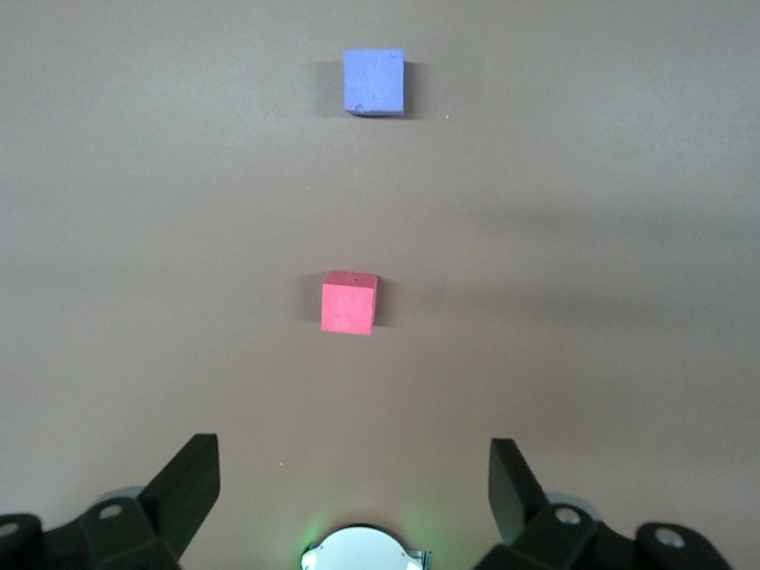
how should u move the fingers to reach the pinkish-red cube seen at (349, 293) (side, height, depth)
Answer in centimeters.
3.0 centimetres left, then 2.5 centimetres up, then 37.6 centimetres forward
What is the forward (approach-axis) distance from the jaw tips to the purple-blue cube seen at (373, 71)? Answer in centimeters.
about 32.6 centimetres
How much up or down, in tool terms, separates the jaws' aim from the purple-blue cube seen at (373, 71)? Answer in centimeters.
25.7 centimetres up
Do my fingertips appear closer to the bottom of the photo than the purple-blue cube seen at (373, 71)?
yes
